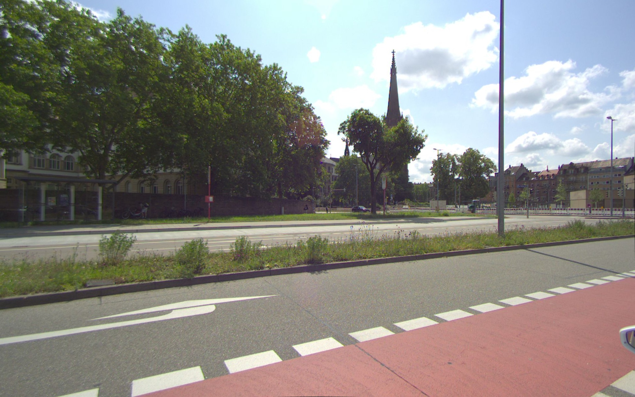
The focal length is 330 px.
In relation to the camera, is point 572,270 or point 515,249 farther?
point 515,249

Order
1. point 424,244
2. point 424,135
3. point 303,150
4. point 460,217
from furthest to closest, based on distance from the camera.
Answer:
1. point 303,150
2. point 424,135
3. point 460,217
4. point 424,244

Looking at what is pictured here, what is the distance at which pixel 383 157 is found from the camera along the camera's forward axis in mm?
33642

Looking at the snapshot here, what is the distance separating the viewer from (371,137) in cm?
3448

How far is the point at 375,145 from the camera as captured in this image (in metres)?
34.5

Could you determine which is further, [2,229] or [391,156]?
[391,156]

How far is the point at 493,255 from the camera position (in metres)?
8.82

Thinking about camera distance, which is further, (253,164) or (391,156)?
(253,164)

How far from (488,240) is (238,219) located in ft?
53.4

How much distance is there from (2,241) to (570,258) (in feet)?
63.4

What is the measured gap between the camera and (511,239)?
1086cm

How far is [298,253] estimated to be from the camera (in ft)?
25.2

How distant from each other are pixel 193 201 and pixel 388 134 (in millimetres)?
21639

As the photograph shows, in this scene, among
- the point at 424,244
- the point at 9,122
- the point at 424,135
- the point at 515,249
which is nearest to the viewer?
the point at 424,244

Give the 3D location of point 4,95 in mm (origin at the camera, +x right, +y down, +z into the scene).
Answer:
(-16867, -5433, 17385)

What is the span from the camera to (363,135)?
3375cm

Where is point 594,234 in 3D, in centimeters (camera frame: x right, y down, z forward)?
(1145, 133, 1357)

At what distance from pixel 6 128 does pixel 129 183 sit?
39.1 m

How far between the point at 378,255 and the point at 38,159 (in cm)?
7037

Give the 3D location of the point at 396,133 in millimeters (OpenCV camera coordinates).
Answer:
(7693, -6499, 32811)

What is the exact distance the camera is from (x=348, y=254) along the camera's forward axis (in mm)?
7688

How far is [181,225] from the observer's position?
59.1 feet

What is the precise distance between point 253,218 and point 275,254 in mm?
15769
